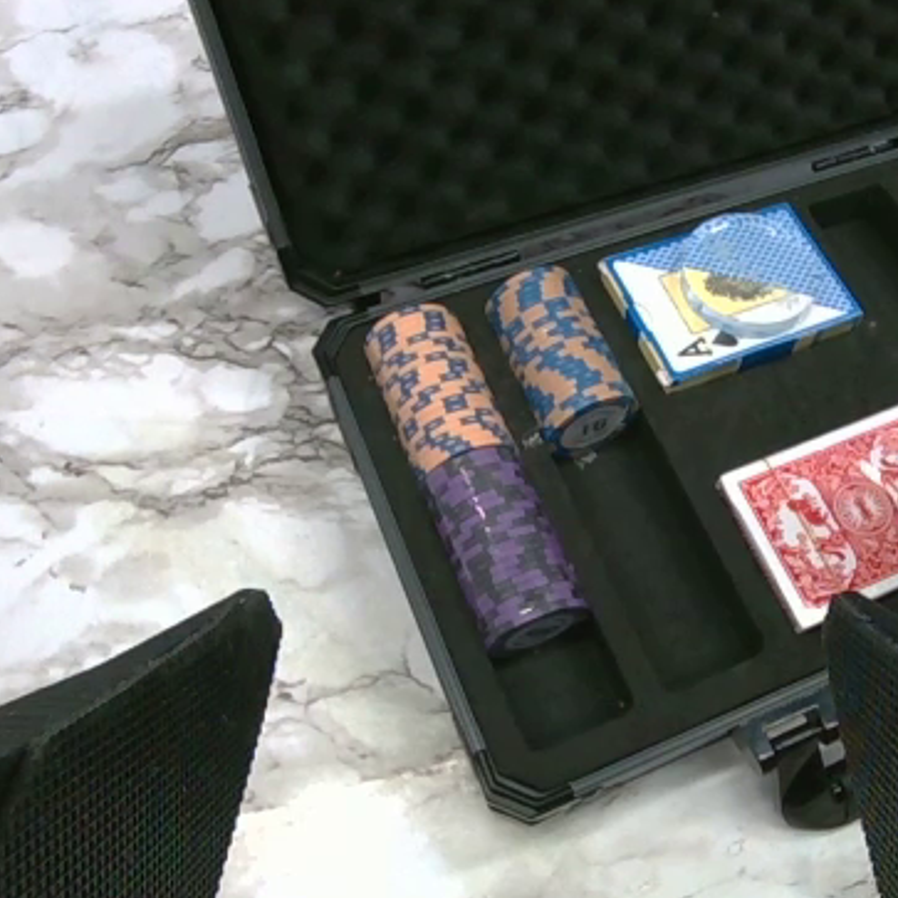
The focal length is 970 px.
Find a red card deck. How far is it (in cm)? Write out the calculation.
Position in the image: (834, 518)
Edges: (821, 437), (890, 591)
Size in pixels = sqrt((890 - 821)^2 + (591 - 437)^2) = 169 px
Real size: about 6.4 cm
Depth = focal length * real size / size in pixels = 970 * 6.4 / 169 = 36.7 cm
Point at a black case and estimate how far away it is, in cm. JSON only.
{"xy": [481, 82], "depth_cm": 39.8}
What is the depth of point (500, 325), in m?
0.387
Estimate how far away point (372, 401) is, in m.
0.372
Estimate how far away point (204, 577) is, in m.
0.395
